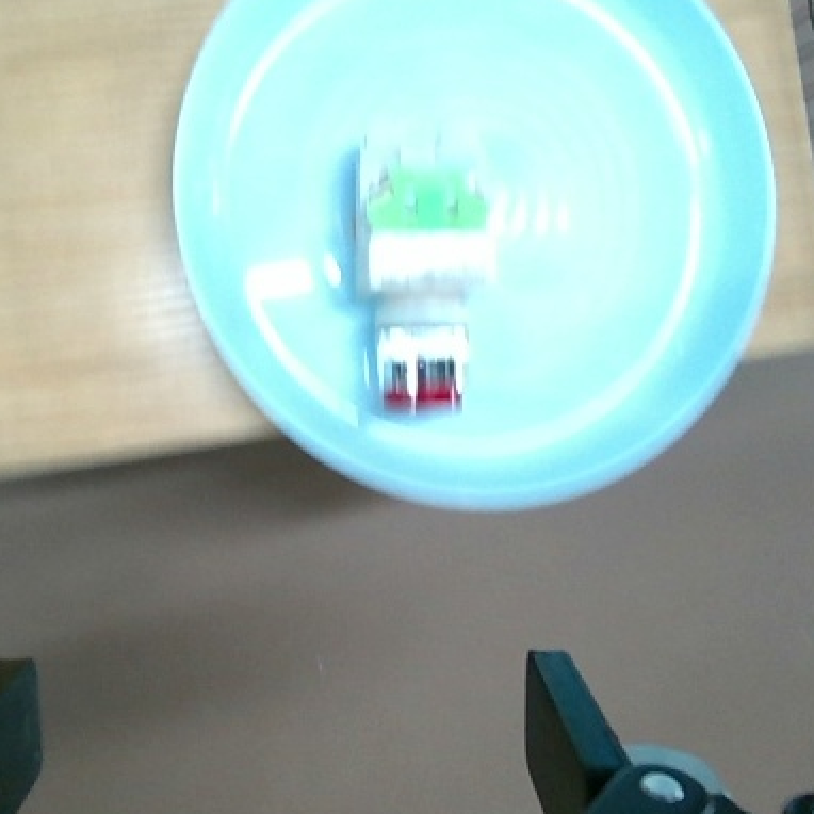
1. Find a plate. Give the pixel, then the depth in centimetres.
(269, 160), 25 centimetres
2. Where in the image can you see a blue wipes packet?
Blue wipes packet not visible.
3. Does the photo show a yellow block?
No.
